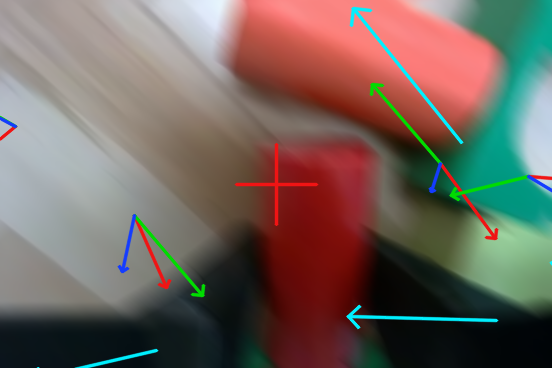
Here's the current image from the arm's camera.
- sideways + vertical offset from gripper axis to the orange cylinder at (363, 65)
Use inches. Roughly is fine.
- Shift 0 in right and 2 in up.
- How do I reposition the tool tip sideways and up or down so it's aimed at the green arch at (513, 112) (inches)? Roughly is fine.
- 2 in right and 2 in up, roughly.
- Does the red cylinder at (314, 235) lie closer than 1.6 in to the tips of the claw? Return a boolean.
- true
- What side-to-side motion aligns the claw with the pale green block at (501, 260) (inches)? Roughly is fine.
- Should be 2 in right.
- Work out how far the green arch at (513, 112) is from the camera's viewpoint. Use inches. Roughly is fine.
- Roughly 3 in from the viewpoint.
